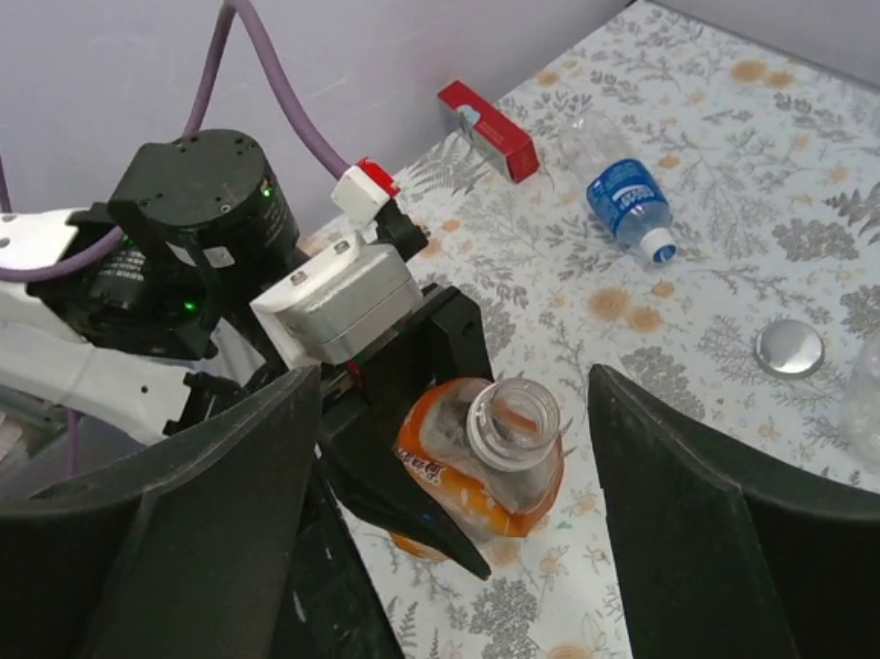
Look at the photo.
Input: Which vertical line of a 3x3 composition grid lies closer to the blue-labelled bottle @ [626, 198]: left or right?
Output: right
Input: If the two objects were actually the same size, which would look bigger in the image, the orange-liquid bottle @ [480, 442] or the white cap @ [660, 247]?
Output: the orange-liquid bottle
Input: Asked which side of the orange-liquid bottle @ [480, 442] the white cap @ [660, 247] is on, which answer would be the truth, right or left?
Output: right
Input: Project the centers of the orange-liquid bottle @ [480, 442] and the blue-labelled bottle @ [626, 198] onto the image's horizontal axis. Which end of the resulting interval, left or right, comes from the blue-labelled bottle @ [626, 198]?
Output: right
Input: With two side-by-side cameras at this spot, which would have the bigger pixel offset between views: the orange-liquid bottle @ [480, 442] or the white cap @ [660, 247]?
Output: the orange-liquid bottle
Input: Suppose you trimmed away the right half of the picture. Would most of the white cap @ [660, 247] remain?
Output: no
